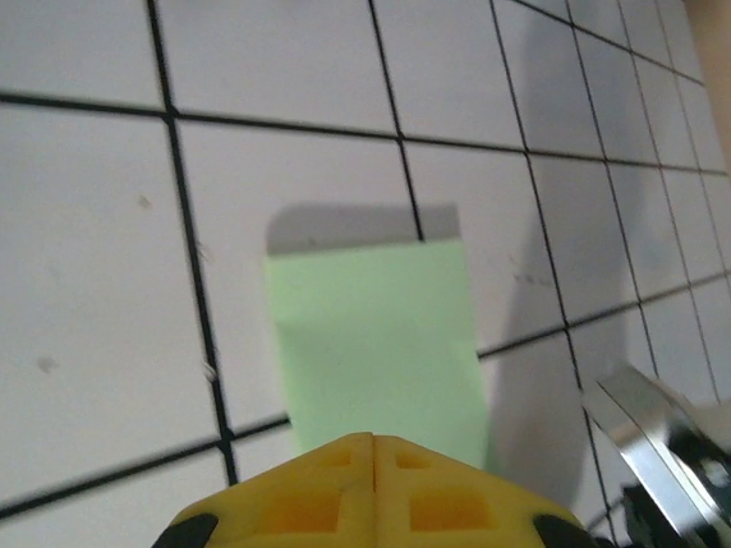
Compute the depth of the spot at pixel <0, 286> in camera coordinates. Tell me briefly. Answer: Maybe 11.9 centimetres.
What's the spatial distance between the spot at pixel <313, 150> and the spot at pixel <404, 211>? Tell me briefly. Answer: Estimated: 4.7 centimetres.
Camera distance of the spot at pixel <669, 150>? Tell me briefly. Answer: Somewhere near 43.5 centimetres.
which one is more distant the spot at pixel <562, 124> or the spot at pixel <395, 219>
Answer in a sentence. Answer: I'd go with the spot at pixel <562, 124>.
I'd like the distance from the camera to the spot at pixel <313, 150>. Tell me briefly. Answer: 18.8 centimetres from the camera.
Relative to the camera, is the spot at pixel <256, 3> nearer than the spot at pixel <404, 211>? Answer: Yes.
